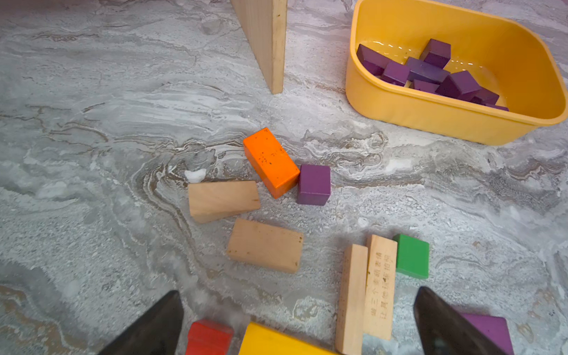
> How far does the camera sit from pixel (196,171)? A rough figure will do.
25 centimetres
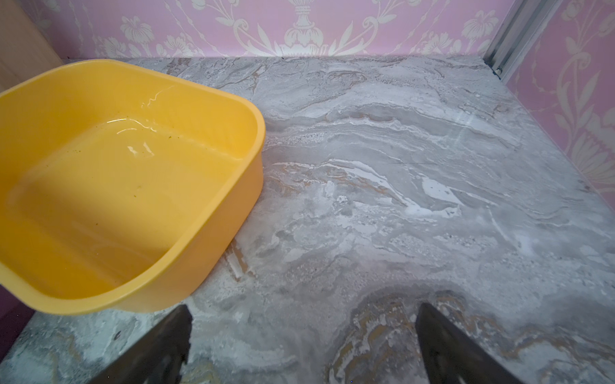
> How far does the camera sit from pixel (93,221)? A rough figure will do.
19 centimetres
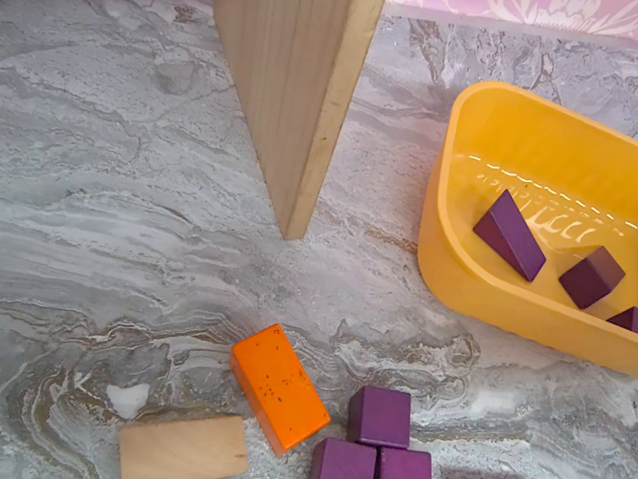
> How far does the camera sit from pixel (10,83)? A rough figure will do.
34 centimetres
